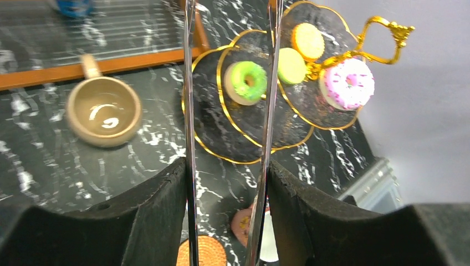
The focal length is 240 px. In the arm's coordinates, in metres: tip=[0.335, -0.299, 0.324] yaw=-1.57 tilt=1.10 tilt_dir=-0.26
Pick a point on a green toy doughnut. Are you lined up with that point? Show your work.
Green toy doughnut: at (246, 81)
Going straight down, the gripper lands at: (150, 169)
Gap right in the picture ≈ 0.109 m
Gap up in the picture ≈ 0.129 m
Picture right, in the arm's axes = (cos(yaw), sin(yaw)) = (cos(-1.57), sin(-1.57)) = (0.001, -1.000)
Picture up, in the arm's axes = (-sin(yaw), cos(yaw)) = (1.000, 0.001)
Move = gap right · picture right + gap up · picture up = 0.109 · (0.001, -1.000) + 0.129 · (1.000, 0.001) = (0.129, -0.109) m
Target = tip + move = (0.335, -0.299) + (0.129, -0.109) = (0.464, -0.408) m
Distance to move = √(0.129² + (-0.109)²) = 0.169 m
Lined up (within 0.02 m)? 0.169 ≥ 0.02, so no
